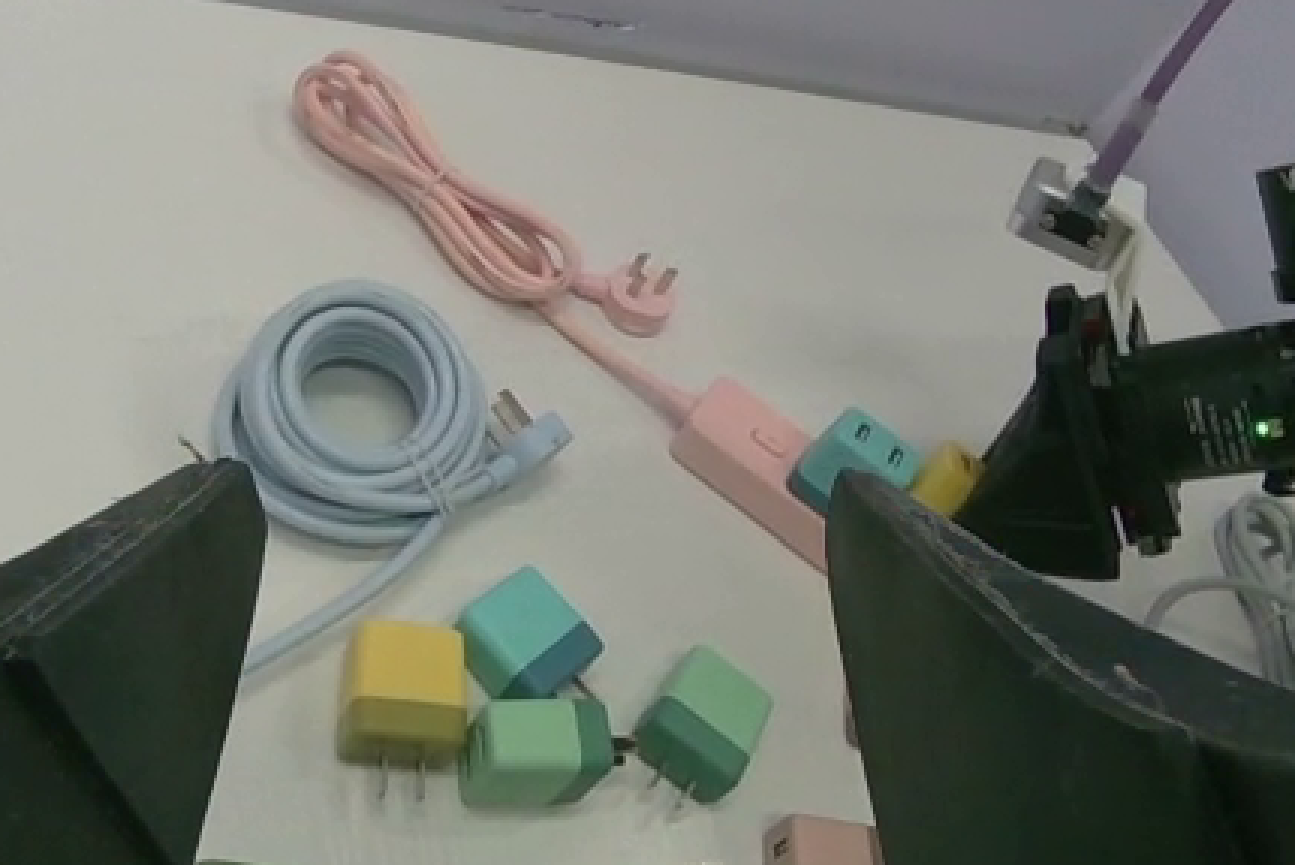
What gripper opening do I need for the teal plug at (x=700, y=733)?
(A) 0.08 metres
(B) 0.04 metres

(B) 0.04 metres

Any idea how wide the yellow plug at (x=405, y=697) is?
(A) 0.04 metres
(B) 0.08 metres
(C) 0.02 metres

(A) 0.04 metres

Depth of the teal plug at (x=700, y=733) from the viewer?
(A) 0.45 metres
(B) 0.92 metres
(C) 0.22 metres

(A) 0.45 metres

